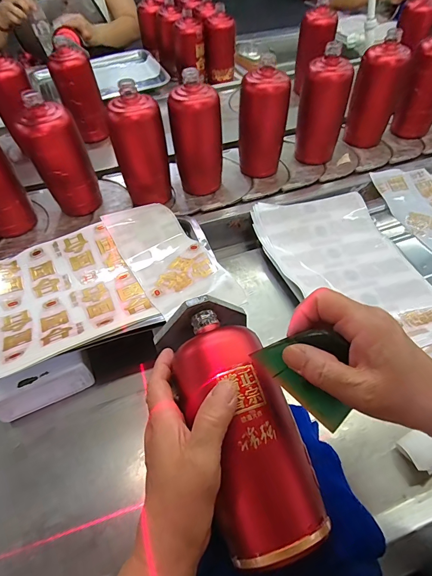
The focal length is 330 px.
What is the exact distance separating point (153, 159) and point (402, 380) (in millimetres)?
481

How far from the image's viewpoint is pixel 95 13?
1116 millimetres

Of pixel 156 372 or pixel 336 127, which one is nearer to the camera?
pixel 156 372

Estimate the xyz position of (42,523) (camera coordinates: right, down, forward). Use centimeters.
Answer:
(-16.3, 22.1, 31.3)

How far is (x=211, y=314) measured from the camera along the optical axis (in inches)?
12.58

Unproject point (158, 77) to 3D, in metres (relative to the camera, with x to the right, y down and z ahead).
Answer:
(-0.154, -0.568, 0.901)

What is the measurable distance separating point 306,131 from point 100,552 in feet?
2.26

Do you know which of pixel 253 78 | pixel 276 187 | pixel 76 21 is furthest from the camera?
pixel 76 21

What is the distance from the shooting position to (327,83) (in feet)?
1.84

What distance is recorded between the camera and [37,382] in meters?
0.36

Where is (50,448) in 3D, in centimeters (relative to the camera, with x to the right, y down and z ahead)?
(-17.7, 17.2, 35.8)

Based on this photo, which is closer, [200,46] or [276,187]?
[276,187]

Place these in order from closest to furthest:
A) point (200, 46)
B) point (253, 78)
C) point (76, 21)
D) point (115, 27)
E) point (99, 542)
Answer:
point (99, 542)
point (253, 78)
point (200, 46)
point (76, 21)
point (115, 27)

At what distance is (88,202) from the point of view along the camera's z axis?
585 mm

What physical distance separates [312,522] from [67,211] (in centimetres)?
56.3

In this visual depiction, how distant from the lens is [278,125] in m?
0.58

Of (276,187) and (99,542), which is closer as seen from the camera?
(99,542)

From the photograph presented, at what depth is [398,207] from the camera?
0.59m

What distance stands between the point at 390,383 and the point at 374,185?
0.50 m

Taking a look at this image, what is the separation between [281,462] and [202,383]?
0.08 metres

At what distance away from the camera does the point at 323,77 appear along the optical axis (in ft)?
1.83

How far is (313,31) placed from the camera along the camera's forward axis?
0.78 meters

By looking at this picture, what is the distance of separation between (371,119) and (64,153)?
57.8cm
